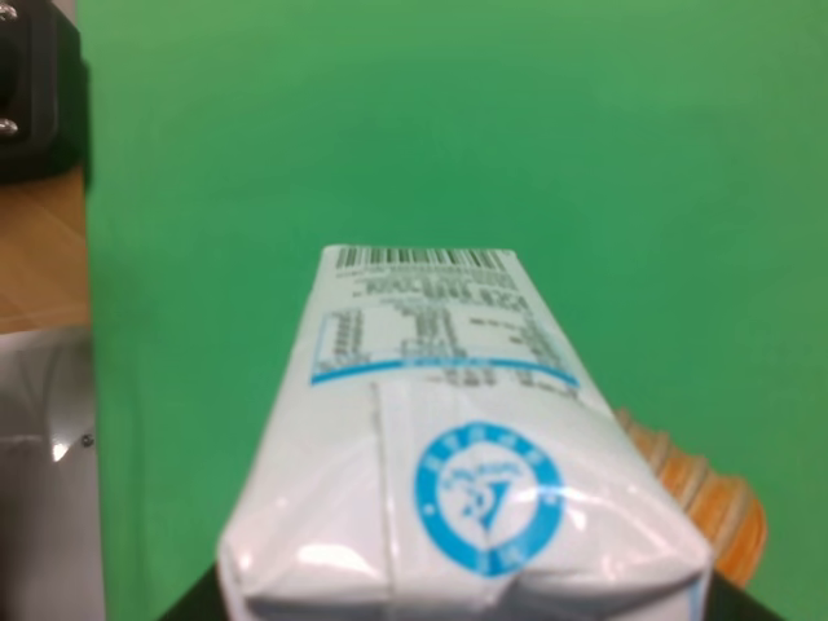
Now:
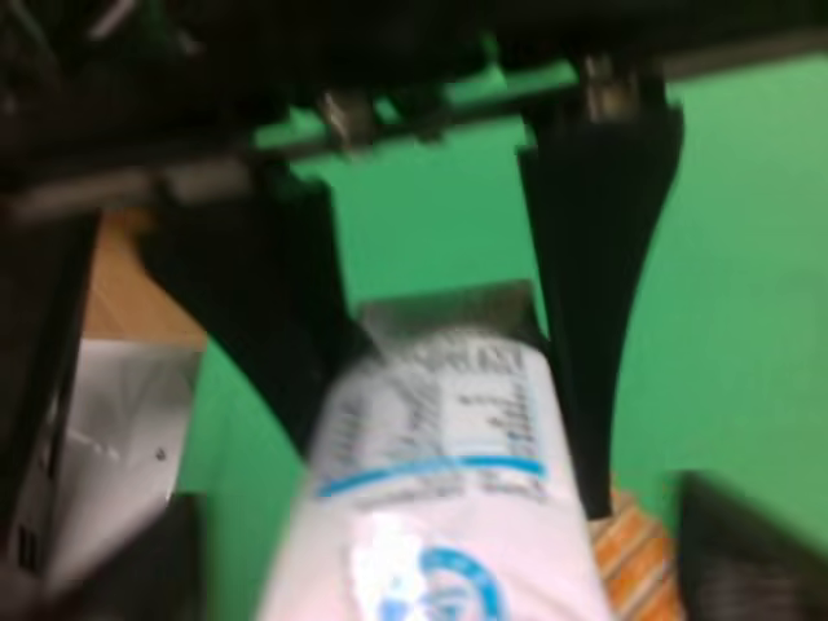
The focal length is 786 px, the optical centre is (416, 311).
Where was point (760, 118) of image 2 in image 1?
out of view
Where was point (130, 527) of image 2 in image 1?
[72, 523]
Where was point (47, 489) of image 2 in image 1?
out of view
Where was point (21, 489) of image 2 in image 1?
out of view
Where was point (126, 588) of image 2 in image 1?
on the gripper
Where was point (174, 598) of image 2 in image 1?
on the gripper
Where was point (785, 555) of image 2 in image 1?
on the gripper
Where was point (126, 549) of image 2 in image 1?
on the gripper
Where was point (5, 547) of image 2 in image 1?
out of view
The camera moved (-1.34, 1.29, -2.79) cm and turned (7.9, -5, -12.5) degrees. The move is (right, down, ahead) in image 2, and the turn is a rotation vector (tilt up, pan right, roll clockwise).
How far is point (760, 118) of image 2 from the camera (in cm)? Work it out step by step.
In image 1: out of view, so can't triangulate
Depth by eye ≈ 47.7 cm
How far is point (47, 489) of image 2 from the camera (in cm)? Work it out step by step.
In image 1: out of view, so can't triangulate
Depth by eye ≈ 49.5 cm
